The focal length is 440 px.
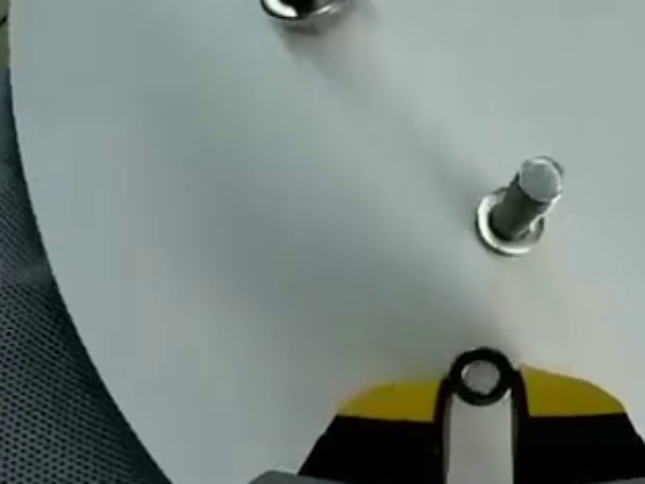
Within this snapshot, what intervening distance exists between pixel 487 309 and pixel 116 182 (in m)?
0.152

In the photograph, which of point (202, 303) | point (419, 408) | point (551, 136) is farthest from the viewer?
point (202, 303)

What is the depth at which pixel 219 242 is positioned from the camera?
0.152m

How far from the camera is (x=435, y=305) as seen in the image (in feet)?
0.424

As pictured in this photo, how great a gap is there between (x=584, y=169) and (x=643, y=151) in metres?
0.024

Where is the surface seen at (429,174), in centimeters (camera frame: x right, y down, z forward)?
(3.4, -2.1, 13.3)

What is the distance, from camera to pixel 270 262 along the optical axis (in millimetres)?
146

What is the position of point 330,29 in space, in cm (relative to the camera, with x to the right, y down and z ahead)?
(-0.1, -7.7, 14.9)

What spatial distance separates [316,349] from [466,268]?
5.4 centimetres

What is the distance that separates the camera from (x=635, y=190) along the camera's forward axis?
0.113 meters

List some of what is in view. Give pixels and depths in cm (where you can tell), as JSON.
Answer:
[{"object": "small threaded stud", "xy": [522, 202]}, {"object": "small dark washer", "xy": [481, 375], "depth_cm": 12.1}]

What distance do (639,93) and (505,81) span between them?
49 millimetres

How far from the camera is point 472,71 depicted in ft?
0.433

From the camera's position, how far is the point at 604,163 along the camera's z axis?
11.7cm

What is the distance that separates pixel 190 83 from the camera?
16.4 cm

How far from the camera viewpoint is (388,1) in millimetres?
144

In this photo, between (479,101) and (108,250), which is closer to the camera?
(479,101)

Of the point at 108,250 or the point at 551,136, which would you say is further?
the point at 108,250
